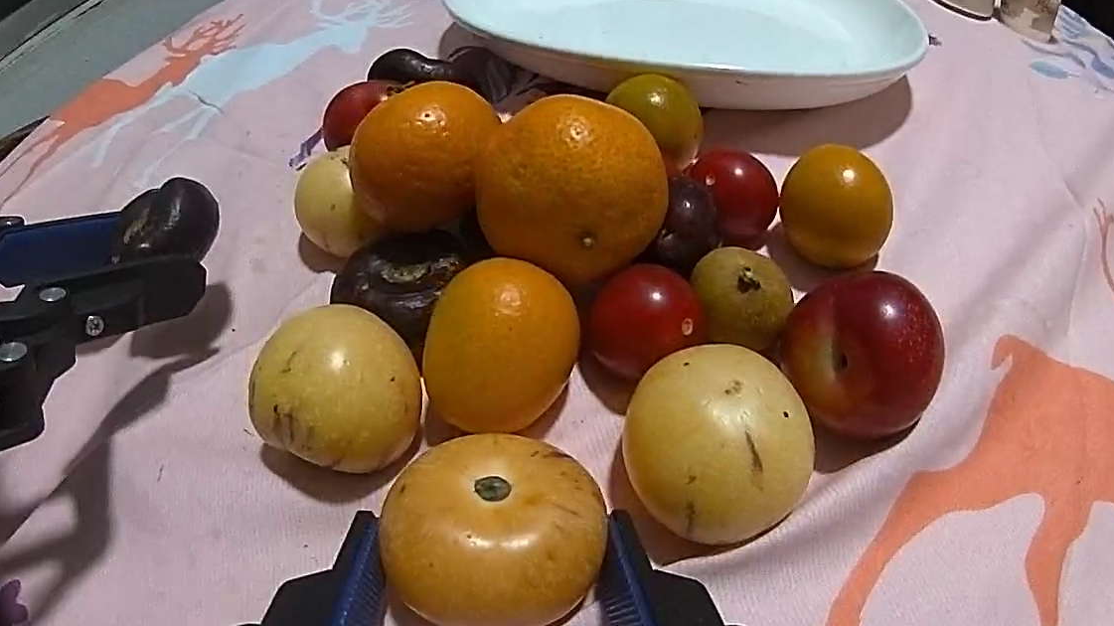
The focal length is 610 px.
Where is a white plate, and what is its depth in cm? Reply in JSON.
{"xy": [758, 25], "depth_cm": 28.0}
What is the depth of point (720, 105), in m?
0.210
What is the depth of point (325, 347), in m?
0.128
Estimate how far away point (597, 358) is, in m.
0.160
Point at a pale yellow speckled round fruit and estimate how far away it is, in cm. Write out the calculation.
Location: (333, 384)
Edges: (308, 462), (372, 314)
Span in the image = sqrt((372 - 308)^2 + (462 - 314)^2) = 161 px
True span ≈ 3.6 cm
Depth = focal length * true span / span in the image = 610 * 3.6 / 161 = 13.6 cm
